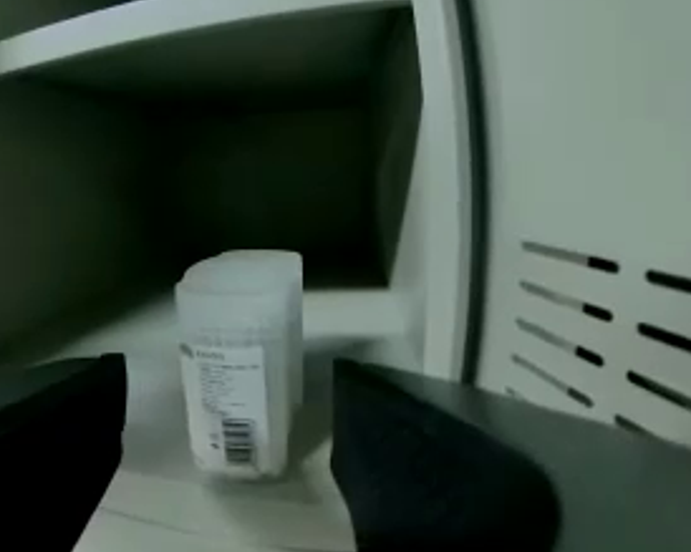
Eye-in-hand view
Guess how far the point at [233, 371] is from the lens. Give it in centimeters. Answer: 13.4 cm
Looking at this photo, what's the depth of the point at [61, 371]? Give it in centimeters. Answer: 7.3 cm
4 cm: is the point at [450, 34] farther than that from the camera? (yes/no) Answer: Yes
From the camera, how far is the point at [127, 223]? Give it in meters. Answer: 0.397 m
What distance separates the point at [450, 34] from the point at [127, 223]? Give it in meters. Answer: 0.417 m
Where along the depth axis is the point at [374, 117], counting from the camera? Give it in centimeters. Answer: 39.3 cm
